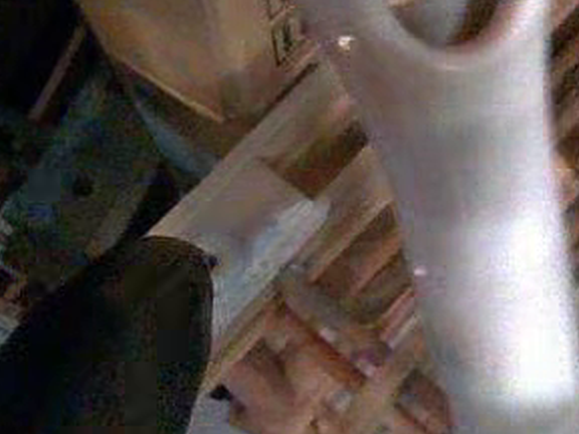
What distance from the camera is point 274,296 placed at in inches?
8.86

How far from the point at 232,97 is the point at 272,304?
0.187 ft

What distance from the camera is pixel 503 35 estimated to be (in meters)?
0.06

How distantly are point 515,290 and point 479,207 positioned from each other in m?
0.01

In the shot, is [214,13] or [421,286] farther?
[214,13]

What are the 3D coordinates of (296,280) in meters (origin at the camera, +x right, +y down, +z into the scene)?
(0.003, 0.017, 0.217)

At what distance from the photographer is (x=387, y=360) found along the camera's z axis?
0.21m

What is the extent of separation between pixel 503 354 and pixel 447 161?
0.03 m

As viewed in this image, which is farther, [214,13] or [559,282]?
[214,13]

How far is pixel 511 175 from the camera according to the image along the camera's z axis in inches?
2.79

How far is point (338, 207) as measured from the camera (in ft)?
0.72

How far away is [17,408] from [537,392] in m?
0.06

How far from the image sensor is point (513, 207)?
7.4 centimetres

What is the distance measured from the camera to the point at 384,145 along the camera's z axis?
0.234ft

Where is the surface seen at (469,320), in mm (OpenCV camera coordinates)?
(19, 11, 86)

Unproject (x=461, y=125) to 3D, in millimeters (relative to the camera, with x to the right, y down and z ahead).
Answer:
(14, -8, 65)

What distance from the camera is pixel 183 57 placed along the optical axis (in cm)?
20.0

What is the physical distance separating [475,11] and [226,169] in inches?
6.22

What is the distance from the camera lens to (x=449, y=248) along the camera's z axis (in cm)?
7.8
